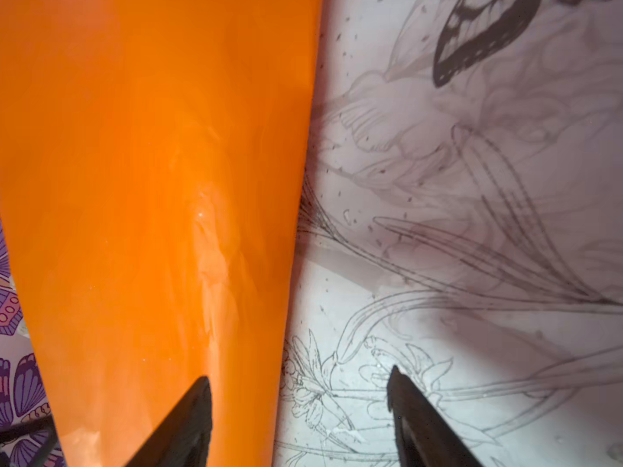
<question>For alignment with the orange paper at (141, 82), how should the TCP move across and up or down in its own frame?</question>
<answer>left: 2.9 in / up: 3.2 in</answer>
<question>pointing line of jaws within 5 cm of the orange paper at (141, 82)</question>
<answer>no</answer>
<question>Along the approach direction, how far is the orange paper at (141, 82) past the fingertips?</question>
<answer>approximately 3.7 in</answer>
